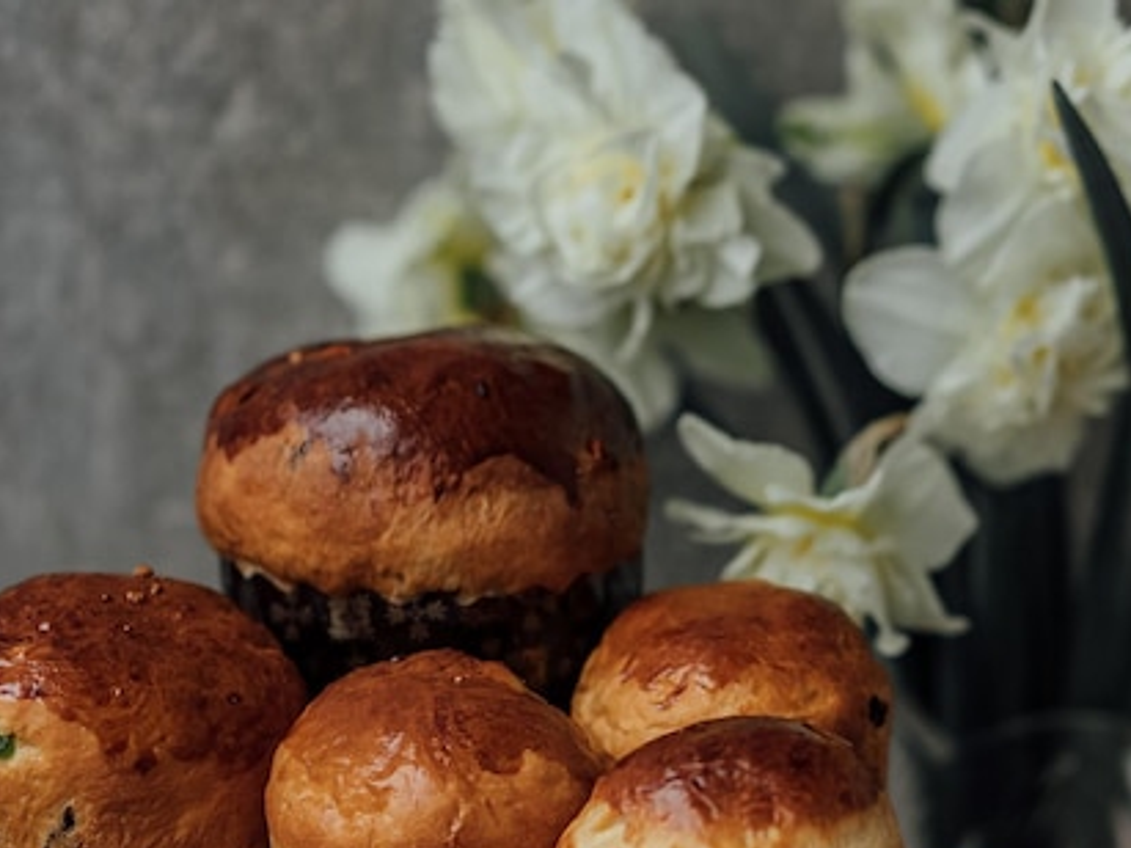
The estimate for the length of the baked bread top located at x=427, y=466 is 9.5 cm.
Comparing the golden brown bun located at x=86, y=802 with the white narcissus flower located at x=837, y=530, the object at greater depth is the white narcissus flower.
Measured end to end, the white narcissus flower located at x=837, y=530 is approximately 6.9 cm.
Between the green leaf located at x=1124, y=425 and the baked bread top located at x=427, y=466, the nearer to the camera turns out to be the baked bread top.
